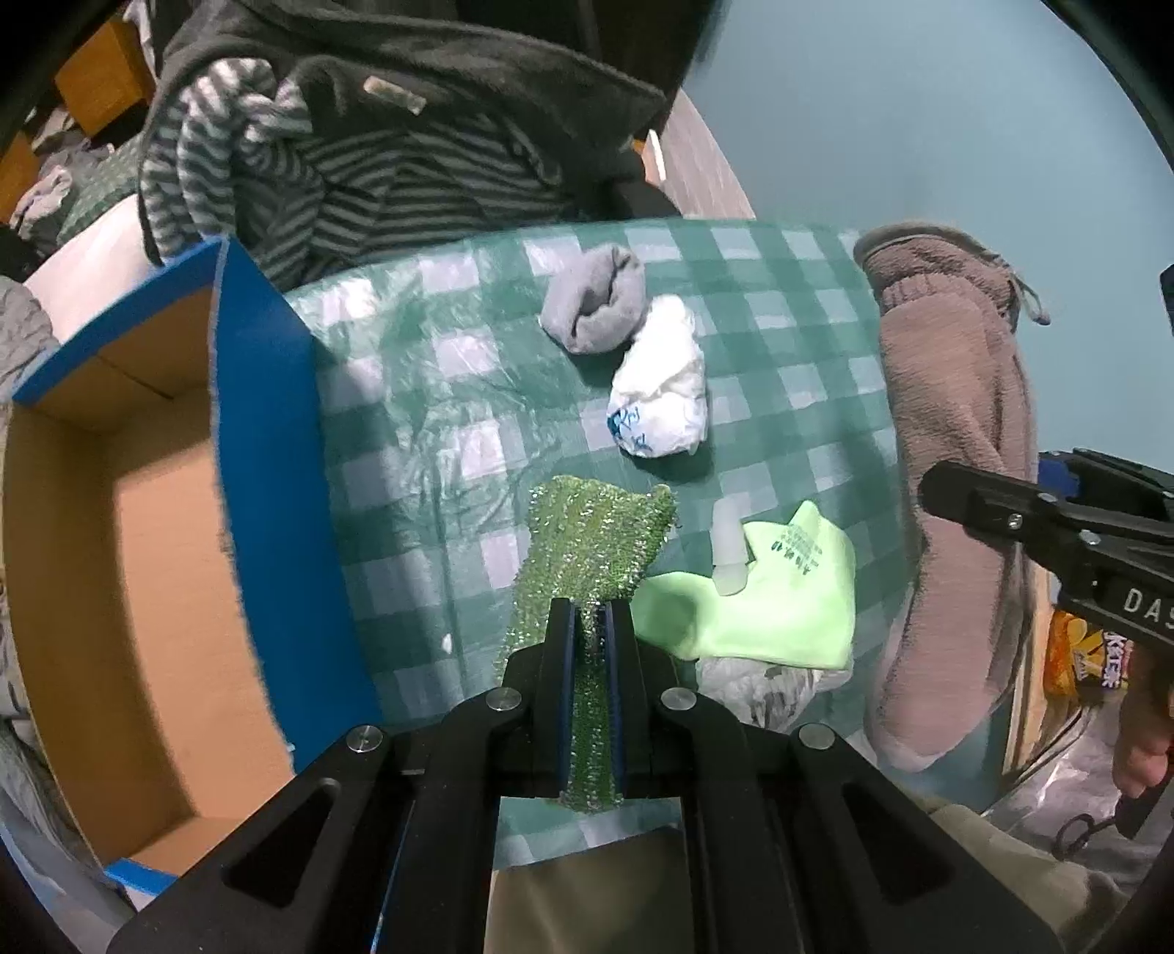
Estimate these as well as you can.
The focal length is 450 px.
**Question:** Does the white crumpled bag near (661,388) come in wider than 3.6 inches?
1. No 2. Yes
**Answer:** 1

**Question:** When the sparkly green cloth near (595,542) is the comparison point, does the rolled grey sock near (599,300) sit farther from the camera or closer to it?
1. farther 2. closer
**Answer:** 1

**Question:** For the small white tube near (731,551), the stationary target, which direction must the open blue cardboard box near (257,454) be moved horizontally in the image?
1. right 2. left
**Answer:** 1

**Question:** Select right or left: where is the lime green cloth near (778,595) relative to the sparkly green cloth near (595,542) in the photo?
1. right 2. left
**Answer:** 1

